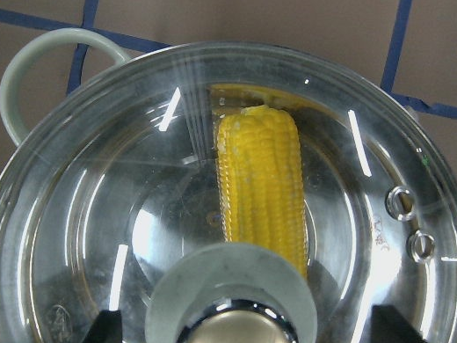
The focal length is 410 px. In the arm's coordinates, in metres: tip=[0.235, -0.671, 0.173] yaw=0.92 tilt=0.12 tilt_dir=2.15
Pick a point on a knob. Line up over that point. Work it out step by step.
Knob: pixel (235, 308)
Spot straight below the gripper: (243, 315)
Gap right in the picture ≈ -0.005 m
Gap up in the picture ≈ 0.011 m
Picture right, in the arm's axes = (cos(yaw), sin(yaw)) = (cos(0.92), sin(0.92)) = (0.606, 0.796)
Picture up, in the arm's axes = (-sin(yaw), cos(yaw)) = (-0.796, 0.606)
Move = gap right × picture right + gap up × picture up = -0.005 × (0.606, 0.796) + 0.011 × (-0.796, 0.606) = (-0.012, 0.003) m
Target = tip + move = (0.235, -0.671) + (-0.012, 0.003) = (0.223, -0.668) m
Length of the move = √((-0.012)² + 0.003²) = 0.012 m
Lined up to begin with (within 0.02 m)? 0.012 < 0.02, so yes
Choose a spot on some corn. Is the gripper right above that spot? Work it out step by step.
Corn: pixel (260, 186)
Spot straight below the gripper: (243, 315)
Gap right in the picture ≈ 0.018 m
Gap up in the picture ≈ 0.047 m
Picture right, in the arm's axes = (cos(yaw), sin(yaw)) = (cos(0.92), sin(0.92)) = (0.606, 0.796)
Picture up, in the arm's axes = (-sin(yaw), cos(yaw)) = (-0.796, 0.606)
Move = gap right × picture right + gap up × picture up = 0.018 × (0.606, 0.796) + 0.047 × (-0.796, 0.606) = (-0.027, 0.043) m
Target = tip + move = (0.235, -0.671) + (-0.027, 0.043) = (0.208, -0.628) m
Length of the move = √((-0.027)² + 0.043²) = 0.051 m
Lined up (within 0.02 m)? 0.051 ≥ 0.02, so no
